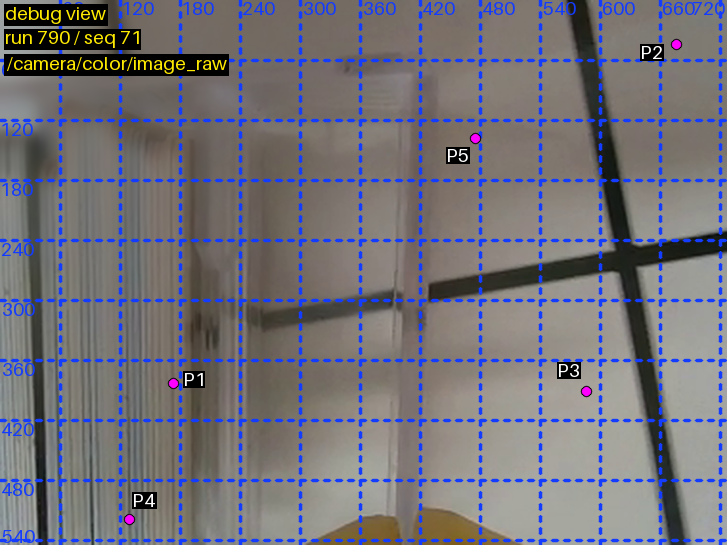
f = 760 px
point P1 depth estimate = 4.9 inches.
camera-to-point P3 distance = 5.5 inches.
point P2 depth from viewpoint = 5.1 inches.
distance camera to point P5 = 5.7 inches.
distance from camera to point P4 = 4.9 inches.
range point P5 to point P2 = 1.5 inches.
